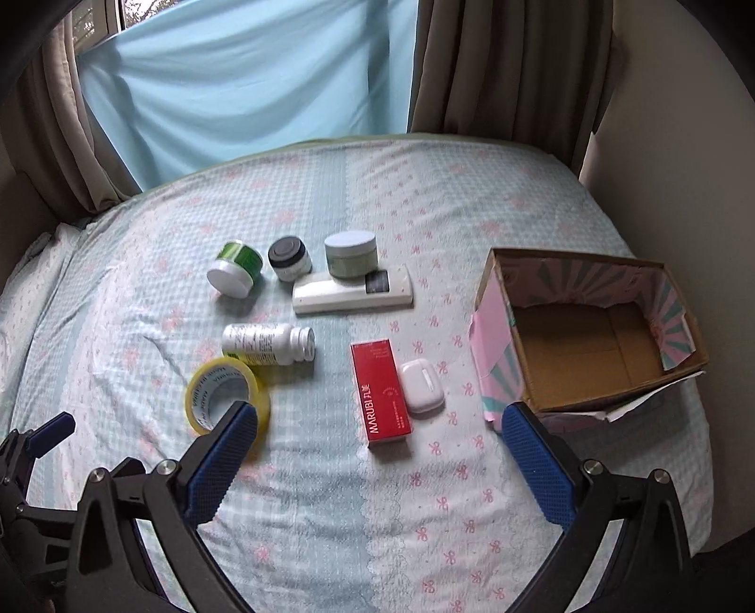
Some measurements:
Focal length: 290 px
Drag the cardboard box seen at (575, 333) horizontally toward the nearest side edge of the frame. Which of its sides is at the back, right or left? -> Left.
If arms enter from the left and right edges of the photo and the nearer arm always does the grasp, should the left arm take the cardboard box seen at (575, 333)? -> No.
